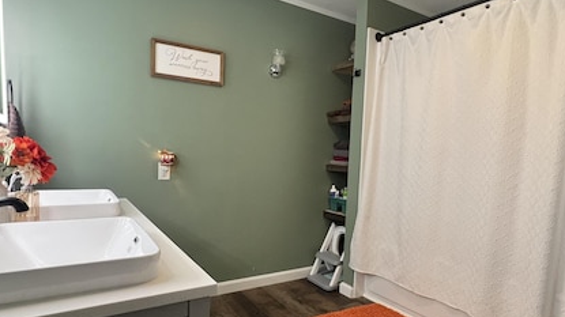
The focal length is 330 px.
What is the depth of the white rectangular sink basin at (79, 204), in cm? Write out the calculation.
Edge pixels: (39, 205), (120, 201)
Actual size ≈ 35.4 cm
Size in the image = √((120 - 39)² + (205 - 201)²) = 81 px
Depth = focal length · actual size / size in the image = 330 · 35.4 / 81 = 144.2 cm
